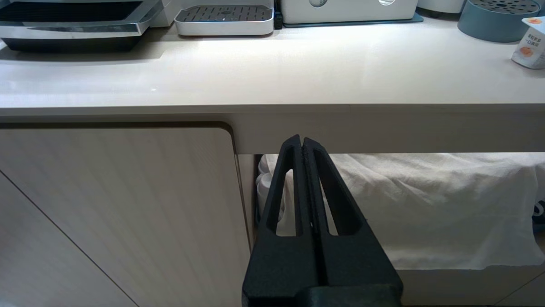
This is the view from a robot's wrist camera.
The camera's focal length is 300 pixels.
| estimated depth of the white cloth at [440, 205] (inches) | 29 |
| shallower of the spot at [176, 220] and the spot at [38, 103] | spot at [38, 103] |
| sensor-to-spot at [368, 179] distance (inches) | 29 |
| dist the spot at [38, 103] to the white cloth at [440, 205] (inches) | 33 |
| spatial distance the spot at [223, 159] to the spot at [176, 220] (inches) | 9 |
| the spot at [192, 151] distance from lens (inches) | 19 |
| the spot at [390, 76] depth (inches) | 18 |
